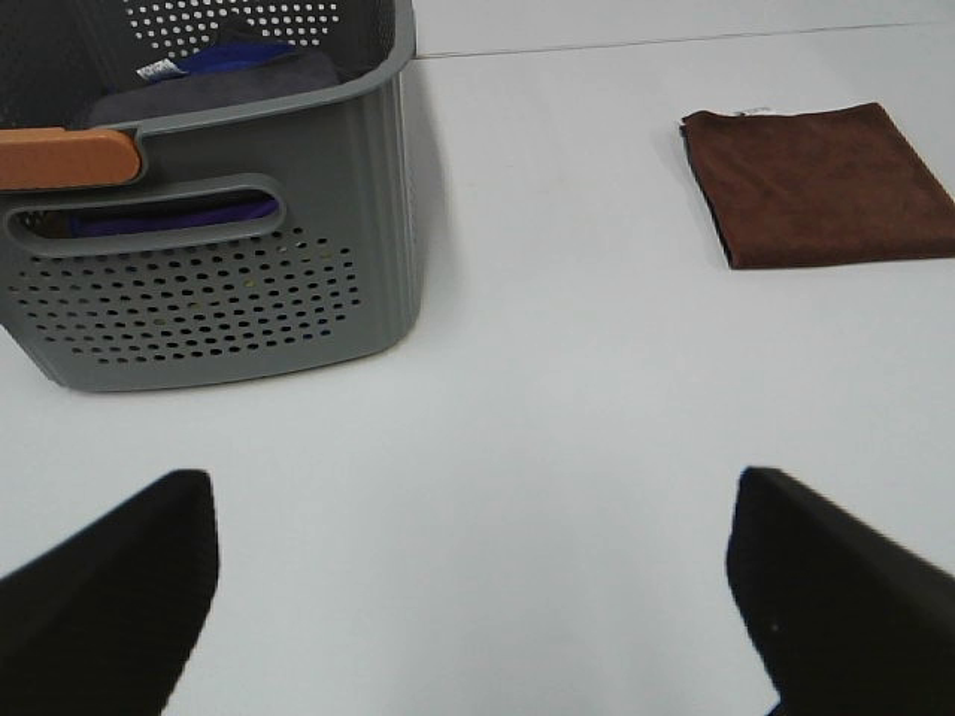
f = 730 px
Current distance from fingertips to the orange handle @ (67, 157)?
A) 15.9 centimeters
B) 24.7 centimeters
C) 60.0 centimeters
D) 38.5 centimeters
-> B)
